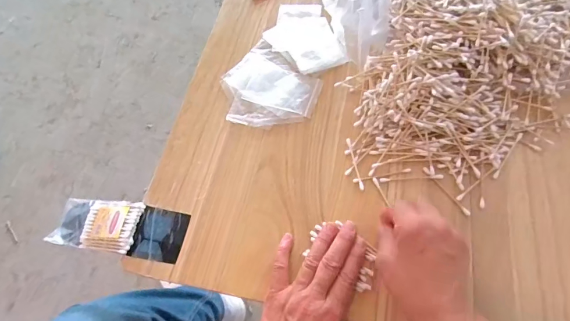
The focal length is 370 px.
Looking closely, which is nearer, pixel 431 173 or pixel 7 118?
pixel 431 173

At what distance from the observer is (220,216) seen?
17.51 inches

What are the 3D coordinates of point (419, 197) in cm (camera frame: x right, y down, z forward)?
(15.6, 4.3, 43.4)

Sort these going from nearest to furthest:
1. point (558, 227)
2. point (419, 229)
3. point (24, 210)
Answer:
point (419, 229) → point (558, 227) → point (24, 210)

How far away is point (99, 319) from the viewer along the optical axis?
410 millimetres

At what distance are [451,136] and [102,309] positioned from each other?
463mm

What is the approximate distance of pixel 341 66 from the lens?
0.530 meters

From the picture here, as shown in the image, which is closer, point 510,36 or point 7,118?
point 510,36

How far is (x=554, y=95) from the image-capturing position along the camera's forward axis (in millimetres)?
456

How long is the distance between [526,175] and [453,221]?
0.107 meters

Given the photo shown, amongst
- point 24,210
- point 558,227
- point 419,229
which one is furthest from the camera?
point 24,210

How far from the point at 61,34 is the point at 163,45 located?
419 millimetres

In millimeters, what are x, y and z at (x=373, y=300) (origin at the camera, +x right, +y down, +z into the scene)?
(92, 146, 390)

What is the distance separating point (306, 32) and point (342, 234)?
12.50 inches

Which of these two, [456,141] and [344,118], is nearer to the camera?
[456,141]

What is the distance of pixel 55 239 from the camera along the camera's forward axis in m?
0.459

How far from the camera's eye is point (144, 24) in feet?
4.387

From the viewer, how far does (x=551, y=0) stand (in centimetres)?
51.4

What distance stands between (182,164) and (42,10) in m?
1.345

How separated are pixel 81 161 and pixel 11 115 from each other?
0.330 meters

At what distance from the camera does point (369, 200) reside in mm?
436

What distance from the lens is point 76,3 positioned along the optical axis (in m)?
1.399

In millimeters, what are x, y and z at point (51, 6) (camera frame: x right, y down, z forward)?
(-910, -600, 1391)
